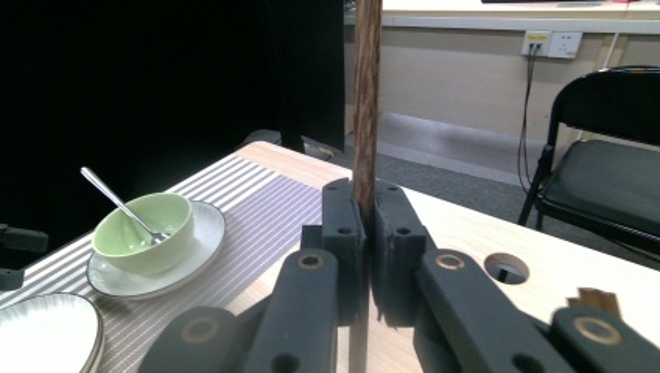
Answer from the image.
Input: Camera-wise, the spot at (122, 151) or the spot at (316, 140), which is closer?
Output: spot at (122, 151)
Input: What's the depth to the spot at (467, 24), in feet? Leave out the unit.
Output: 4
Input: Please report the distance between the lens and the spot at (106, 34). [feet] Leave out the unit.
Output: 4
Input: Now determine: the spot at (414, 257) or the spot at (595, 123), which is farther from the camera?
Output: spot at (595, 123)
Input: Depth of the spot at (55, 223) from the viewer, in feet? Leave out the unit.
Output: 4
